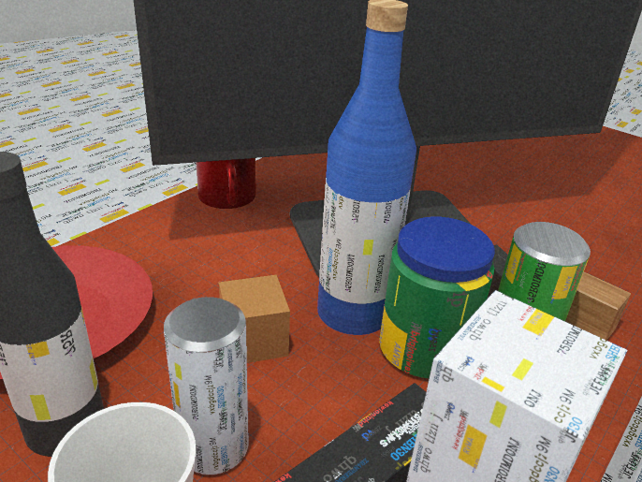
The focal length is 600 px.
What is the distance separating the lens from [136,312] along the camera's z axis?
22.34 inches

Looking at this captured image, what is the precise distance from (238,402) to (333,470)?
0.081 meters

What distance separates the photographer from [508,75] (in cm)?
65.3

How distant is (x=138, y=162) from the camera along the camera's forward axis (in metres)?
2.339

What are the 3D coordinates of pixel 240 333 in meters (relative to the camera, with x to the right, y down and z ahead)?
(-0.052, 0.060, 0.387)

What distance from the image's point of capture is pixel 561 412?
0.250m

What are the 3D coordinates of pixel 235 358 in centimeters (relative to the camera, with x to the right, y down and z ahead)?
(-5.6, 7.7, 39.1)

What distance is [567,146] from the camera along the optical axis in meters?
0.998

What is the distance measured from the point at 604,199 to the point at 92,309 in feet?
2.275

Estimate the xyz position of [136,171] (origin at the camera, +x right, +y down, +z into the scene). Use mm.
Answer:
(-700, -262, 2274)

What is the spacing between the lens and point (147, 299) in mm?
575

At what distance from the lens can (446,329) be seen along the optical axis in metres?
0.499

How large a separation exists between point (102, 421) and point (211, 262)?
31.2 cm

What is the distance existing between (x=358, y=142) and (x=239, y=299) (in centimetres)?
17.6

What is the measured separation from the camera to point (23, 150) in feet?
7.774

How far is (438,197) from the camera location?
2.641 feet

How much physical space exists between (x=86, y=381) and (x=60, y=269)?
0.313 ft

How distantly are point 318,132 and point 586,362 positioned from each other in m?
0.410
